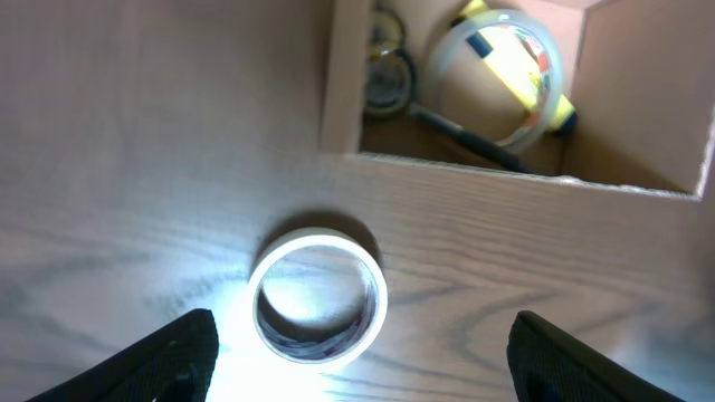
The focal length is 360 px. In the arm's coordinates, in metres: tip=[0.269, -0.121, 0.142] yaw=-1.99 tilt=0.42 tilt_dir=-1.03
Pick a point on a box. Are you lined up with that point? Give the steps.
Box: pixel (634, 42)
Spot straight below the gripper: (303, 229)
Offset right in the picture ≈ 0.203 m
Offset up in the picture ≈ 0.120 m
Picture right, in the arm's axes = (cos(yaw), sin(yaw)) = (cos(-1.99), sin(-1.99)) = (-0.407, -0.913)
Picture up, in the arm's axes = (-sin(yaw), cos(yaw)) = (0.913, -0.407)
Move = offset right * picture right + offset up * picture up = 0.203 * (-0.407, -0.913) + 0.120 * (0.913, -0.407) = (0.027, -0.234) m
New position = tip + move = (0.269, -0.121) + (0.027, -0.234) = (0.296, -0.355) m
Length of the move = sqrt(0.027^2 + (-0.234)^2) = 0.236 m
Lined up (within 0.02 m)? 0.236 >= 0.02, so no
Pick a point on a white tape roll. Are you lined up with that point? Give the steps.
White tape roll: pixel (326, 355)
Spot straight below the gripper: (303, 229)
Offset right in the picture ≈ 0.015 m
Offset up in the picture ≈ -0.084 m
Picture right, in the arm's axes = (cos(yaw), sin(yaw)) = (cos(-1.99), sin(-1.99)) = (-0.407, -0.913)
Picture up, in the arm's axes = (-sin(yaw), cos(yaw)) = (0.913, -0.407)
Move = offset right * picture right + offset up * picture up = 0.015 * (-0.407, -0.913) + (-0.084) * (0.913, -0.407) = (-0.083, 0.020) m
New position = tip + move = (0.269, -0.121) + (-0.083, 0.020) = (0.186, -0.101) m
Length of the move = sqrt((-0.083)^2 + 0.020^2) = 0.085 m
Lined up (within 0.02 m)? 0.085 >= 0.02, so no
